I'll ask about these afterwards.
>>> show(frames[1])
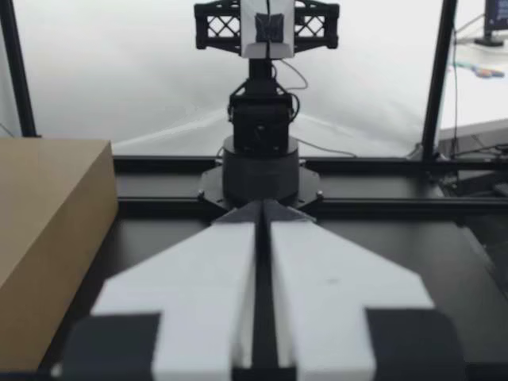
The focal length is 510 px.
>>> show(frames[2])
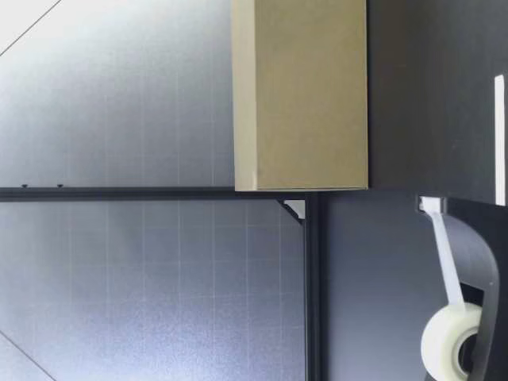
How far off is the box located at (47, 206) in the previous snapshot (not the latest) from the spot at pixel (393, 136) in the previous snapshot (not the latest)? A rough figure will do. 69 cm
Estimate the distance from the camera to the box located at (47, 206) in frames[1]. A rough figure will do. 56 cm
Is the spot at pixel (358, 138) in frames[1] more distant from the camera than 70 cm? yes
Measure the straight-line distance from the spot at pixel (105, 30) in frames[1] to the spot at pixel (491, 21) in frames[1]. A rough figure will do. 124 cm
